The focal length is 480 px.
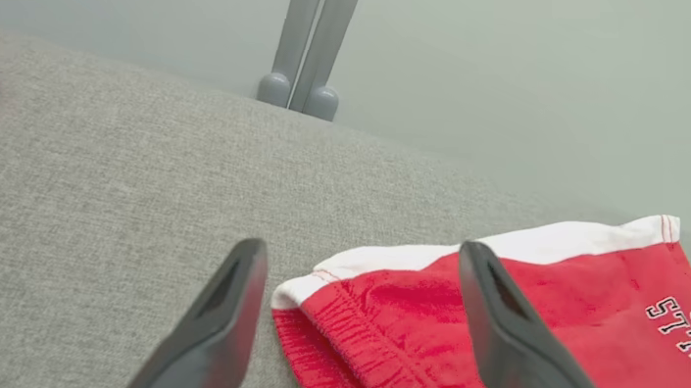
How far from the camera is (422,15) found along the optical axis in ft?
1.985

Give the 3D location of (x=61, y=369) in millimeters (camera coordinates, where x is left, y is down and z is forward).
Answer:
(87, 54, 141)

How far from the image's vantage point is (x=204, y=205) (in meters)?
0.215

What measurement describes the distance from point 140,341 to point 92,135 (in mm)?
117

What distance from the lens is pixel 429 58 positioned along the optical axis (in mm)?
643

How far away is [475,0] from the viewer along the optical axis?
1.965 ft

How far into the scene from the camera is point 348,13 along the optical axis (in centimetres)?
59.8

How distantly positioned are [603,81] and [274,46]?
46.3 centimetres

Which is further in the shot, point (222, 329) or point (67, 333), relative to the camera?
point (67, 333)

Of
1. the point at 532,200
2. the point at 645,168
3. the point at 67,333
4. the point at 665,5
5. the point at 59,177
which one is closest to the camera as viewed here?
the point at 67,333

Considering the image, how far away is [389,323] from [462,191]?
165 mm

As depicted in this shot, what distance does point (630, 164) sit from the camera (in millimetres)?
789

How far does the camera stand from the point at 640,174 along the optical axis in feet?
2.645

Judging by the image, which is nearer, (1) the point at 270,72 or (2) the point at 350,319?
(2) the point at 350,319

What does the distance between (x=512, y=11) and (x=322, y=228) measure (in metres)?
0.504

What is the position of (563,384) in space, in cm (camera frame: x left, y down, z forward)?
(-3.2, 2.8, 6.8)

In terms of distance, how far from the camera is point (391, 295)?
18.3 centimetres

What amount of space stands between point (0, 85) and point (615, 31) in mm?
684

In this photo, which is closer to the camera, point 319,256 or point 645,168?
point 319,256

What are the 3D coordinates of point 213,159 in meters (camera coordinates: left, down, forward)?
(0.067, -0.018, 0.246)

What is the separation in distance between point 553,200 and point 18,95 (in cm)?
34.4

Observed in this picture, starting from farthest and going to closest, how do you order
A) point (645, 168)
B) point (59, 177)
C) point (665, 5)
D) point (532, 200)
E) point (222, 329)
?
point (645, 168) > point (665, 5) > point (532, 200) > point (59, 177) > point (222, 329)

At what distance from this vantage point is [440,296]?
0.188 m
